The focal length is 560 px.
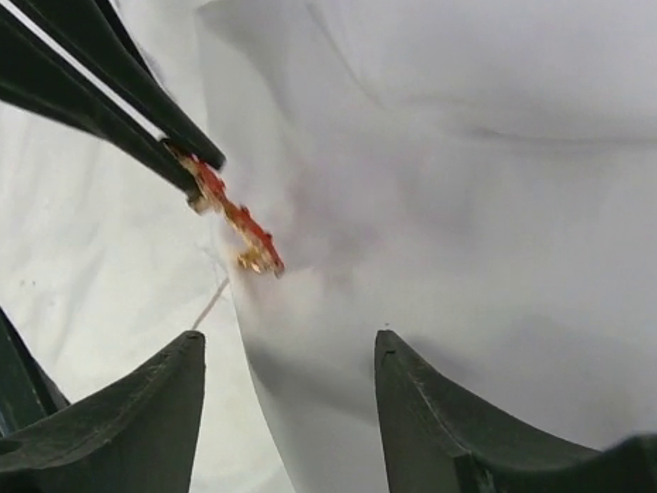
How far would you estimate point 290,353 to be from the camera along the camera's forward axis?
0.713ft

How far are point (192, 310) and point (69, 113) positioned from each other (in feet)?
0.513

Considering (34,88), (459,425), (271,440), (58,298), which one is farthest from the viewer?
(58,298)

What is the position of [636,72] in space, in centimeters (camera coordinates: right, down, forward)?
(8.4, -4.7, 15.5)

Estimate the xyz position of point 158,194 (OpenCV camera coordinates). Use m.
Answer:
(-0.088, -0.027, 0.285)

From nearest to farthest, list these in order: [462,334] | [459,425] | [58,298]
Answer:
[459,425]
[462,334]
[58,298]

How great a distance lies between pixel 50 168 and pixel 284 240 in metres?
0.184

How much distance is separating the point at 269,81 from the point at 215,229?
7.5 centimetres

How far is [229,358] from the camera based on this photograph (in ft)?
0.814

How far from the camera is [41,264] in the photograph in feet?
1.033

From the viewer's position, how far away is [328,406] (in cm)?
21.0

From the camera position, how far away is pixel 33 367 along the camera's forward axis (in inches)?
15.34

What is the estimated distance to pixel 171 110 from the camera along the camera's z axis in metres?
0.136

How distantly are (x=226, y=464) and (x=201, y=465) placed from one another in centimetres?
1.6

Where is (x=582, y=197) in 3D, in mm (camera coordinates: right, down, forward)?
(75, -14, 166)

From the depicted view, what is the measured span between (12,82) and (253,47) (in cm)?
13.7

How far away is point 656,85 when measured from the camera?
15.4 cm

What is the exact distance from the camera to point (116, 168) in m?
0.303

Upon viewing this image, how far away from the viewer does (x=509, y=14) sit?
170 mm

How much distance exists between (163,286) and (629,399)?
0.209m

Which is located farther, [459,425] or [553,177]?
[553,177]

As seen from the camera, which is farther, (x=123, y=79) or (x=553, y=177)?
(x=553, y=177)
